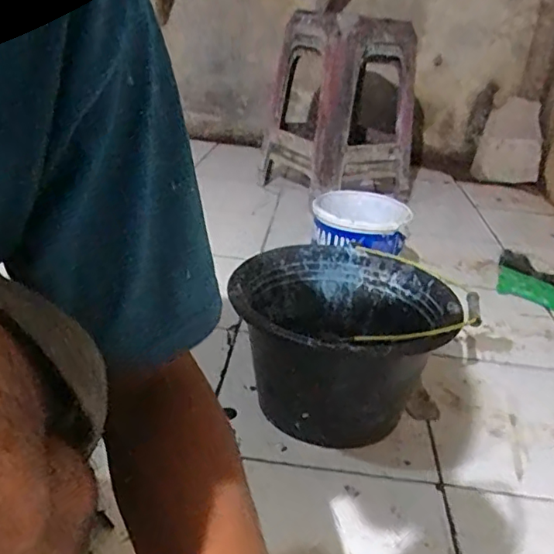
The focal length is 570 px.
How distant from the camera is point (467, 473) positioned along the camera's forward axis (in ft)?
2.44

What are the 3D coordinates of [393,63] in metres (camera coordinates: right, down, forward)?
(0.324, -0.589, 1.574)

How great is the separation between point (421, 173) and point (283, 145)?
612 mm

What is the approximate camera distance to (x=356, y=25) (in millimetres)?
1456

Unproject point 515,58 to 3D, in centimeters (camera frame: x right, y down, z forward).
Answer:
(88.9, -81.4, 212.2)

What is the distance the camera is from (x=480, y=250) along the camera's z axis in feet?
4.72

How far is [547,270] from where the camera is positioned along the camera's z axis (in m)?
1.33

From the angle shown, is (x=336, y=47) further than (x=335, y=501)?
Yes

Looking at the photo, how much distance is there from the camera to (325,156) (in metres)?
1.57

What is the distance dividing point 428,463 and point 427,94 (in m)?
1.92

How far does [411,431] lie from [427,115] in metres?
1.82

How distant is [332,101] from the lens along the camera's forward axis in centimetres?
151.6

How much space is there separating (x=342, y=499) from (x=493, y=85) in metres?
2.04

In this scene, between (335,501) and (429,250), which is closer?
(335,501)

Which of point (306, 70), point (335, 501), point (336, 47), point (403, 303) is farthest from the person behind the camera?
point (306, 70)

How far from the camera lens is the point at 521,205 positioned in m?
1.90

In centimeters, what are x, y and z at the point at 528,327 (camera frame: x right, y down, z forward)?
(48.5, 9.7, 110.1)

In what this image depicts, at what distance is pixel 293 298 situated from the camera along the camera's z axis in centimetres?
89.2

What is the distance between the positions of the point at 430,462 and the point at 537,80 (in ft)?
6.74

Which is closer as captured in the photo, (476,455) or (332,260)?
(476,455)

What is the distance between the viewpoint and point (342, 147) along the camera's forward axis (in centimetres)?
156.6

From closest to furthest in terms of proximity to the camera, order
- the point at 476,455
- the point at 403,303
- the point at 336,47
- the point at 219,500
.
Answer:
the point at 219,500 < the point at 476,455 < the point at 403,303 < the point at 336,47

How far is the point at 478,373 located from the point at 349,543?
0.44 meters
